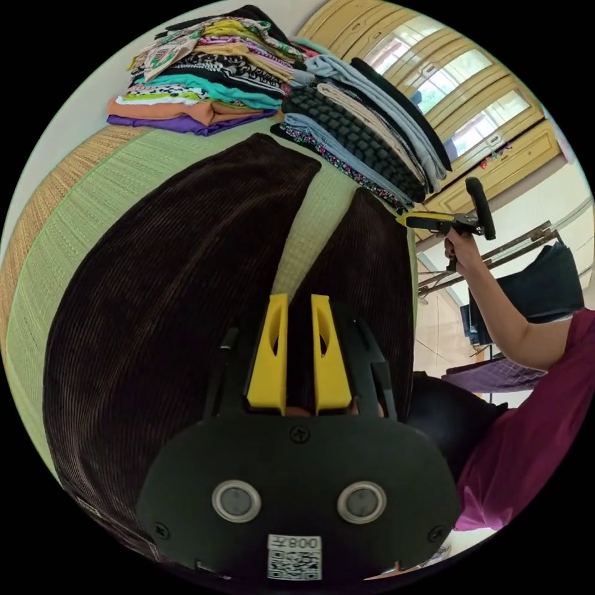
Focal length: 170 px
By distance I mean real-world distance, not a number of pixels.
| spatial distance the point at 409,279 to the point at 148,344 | 432 mm |
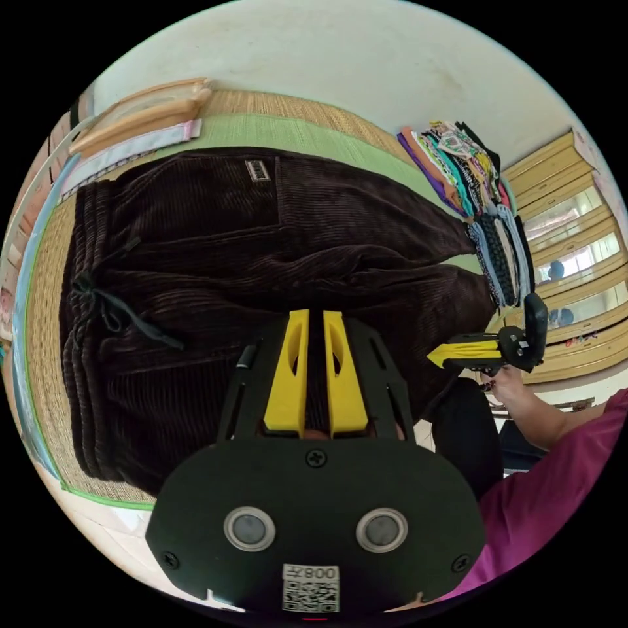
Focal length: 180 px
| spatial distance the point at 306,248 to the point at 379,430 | 209 mm |
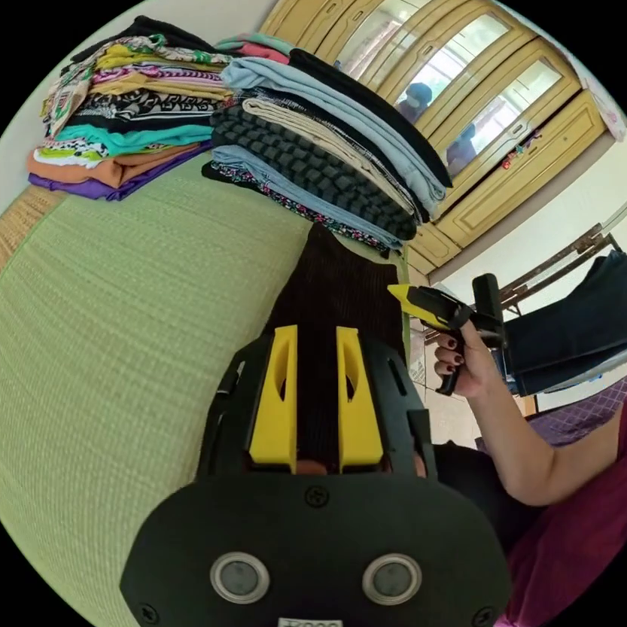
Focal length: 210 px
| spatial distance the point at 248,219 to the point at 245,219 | 4 mm |
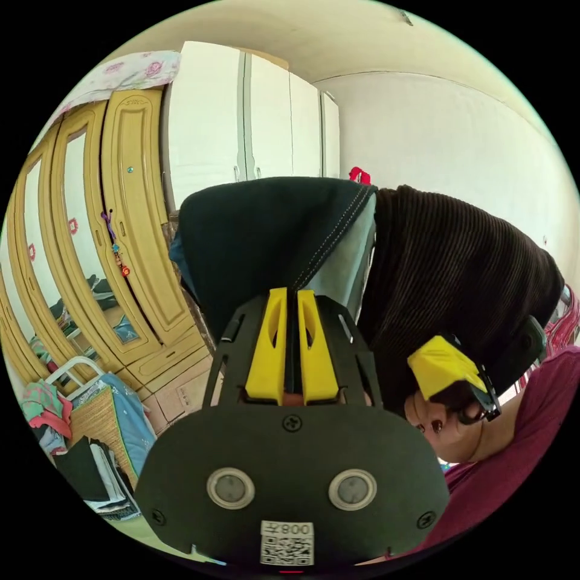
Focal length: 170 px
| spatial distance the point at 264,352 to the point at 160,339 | 1741 mm |
